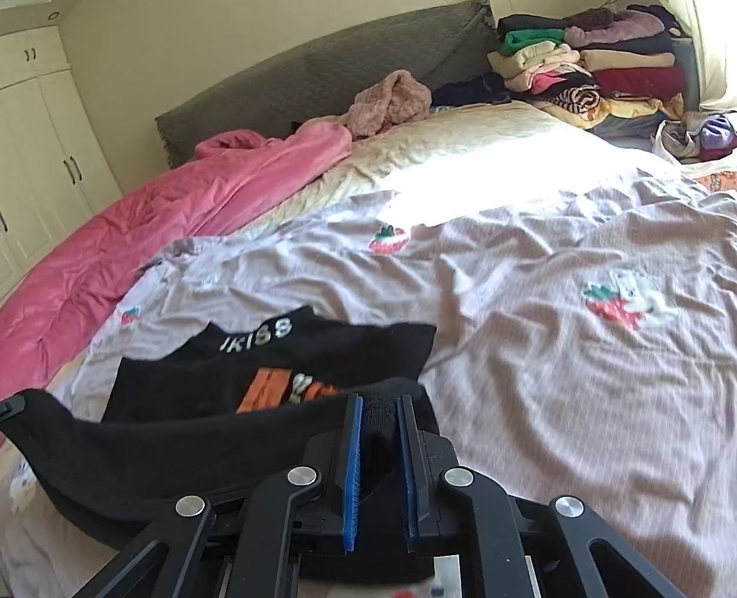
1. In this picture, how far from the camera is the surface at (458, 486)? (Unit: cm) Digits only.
6.8
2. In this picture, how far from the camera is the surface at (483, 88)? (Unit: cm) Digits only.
152.1
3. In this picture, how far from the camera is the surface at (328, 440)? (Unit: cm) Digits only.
9.0
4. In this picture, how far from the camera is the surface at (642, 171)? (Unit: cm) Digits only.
42.6
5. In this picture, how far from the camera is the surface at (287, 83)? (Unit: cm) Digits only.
179.6
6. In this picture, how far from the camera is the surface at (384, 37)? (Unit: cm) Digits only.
162.1
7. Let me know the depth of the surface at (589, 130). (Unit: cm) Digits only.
118.1
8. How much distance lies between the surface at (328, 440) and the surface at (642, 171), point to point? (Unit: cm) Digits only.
60.9
